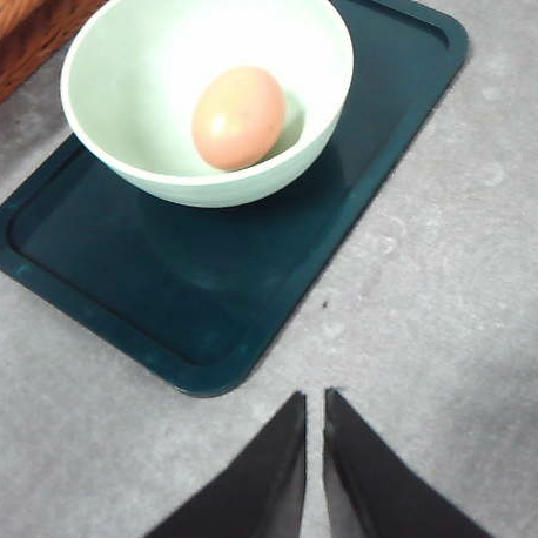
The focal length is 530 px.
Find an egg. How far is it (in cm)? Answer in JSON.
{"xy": [240, 115], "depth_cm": 25.4}
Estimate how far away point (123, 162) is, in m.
0.253
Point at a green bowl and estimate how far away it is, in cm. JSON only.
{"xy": [153, 118], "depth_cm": 29.0}
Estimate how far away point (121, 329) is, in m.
0.253
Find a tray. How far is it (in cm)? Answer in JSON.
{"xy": [223, 283], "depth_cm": 26.5}
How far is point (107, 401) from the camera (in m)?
0.247
